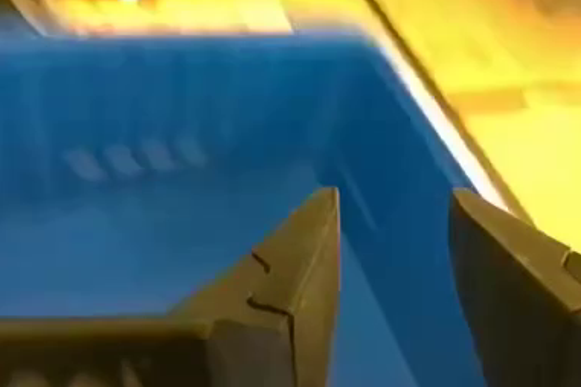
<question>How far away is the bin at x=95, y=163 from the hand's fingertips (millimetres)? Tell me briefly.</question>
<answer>About 431 millimetres straight-line.</answer>
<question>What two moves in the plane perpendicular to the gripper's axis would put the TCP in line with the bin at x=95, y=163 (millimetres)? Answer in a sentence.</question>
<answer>Shift 255 millimetres left and 141 millimetres down.</answer>
